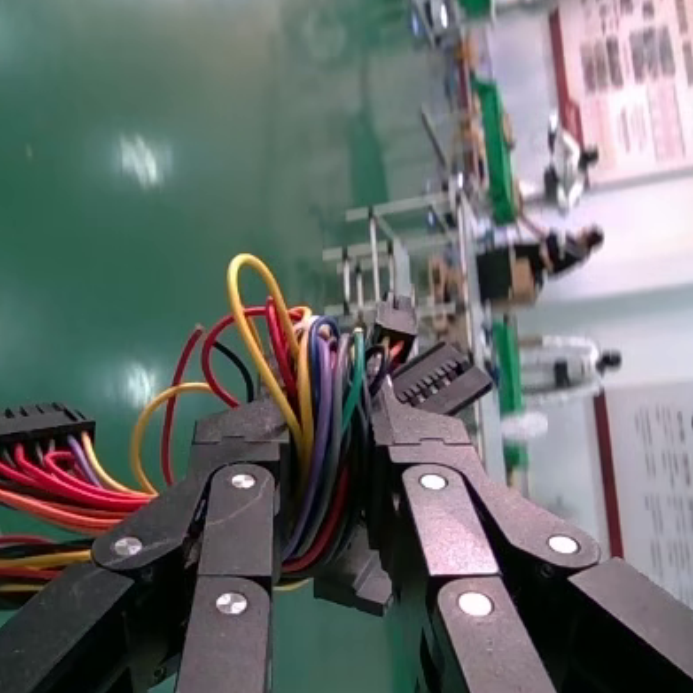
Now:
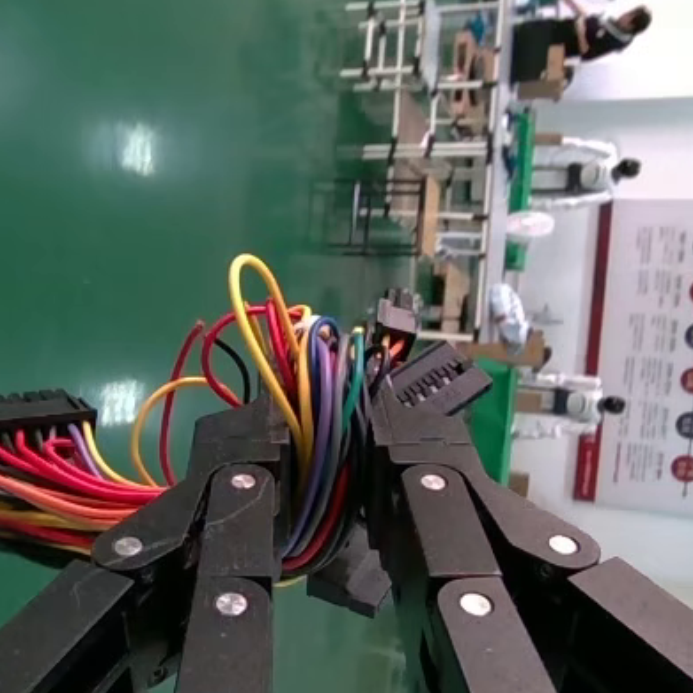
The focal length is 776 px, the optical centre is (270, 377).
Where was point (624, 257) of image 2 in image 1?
[627, 442]
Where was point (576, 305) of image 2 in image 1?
[589, 493]
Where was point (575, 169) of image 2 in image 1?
[560, 366]
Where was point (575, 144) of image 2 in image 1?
[556, 343]
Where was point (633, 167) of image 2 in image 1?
[615, 358]
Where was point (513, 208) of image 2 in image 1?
[505, 411]
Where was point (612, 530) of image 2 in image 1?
out of view
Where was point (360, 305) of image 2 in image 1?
hidden
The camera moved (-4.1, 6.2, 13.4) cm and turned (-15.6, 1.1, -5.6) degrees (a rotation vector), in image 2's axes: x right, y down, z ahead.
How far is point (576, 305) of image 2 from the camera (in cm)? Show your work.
Match in image 1: (589, 493)
Lens distortion: small
Corrected for the turn = (589, 493) rotated by (15.6, -1.1, 5.6) degrees = (567, 310)
Disparity in x = 567 - 576 = -9 px, too small to triangulate
Depth ~ 748.5 cm
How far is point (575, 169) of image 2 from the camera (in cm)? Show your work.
Match in image 1: (560, 366)
Lens distortion: small
Corrected for the turn = (560, 366) rotated by (15.6, -1.1, 5.6) degrees = (564, 179)
Disparity in x = 564 - 575 = -11 px
Pixels from centre = 564 - 270 = 294 px
Depth = (focal length * move right - pixels from centre * move ahead) / disparity = (776 * (-4.1) - 294 * 13.4) / (-11) = (-3181.6 - 3939.6) / (-11) = -7121.2 / (-11) = 647.4 cm
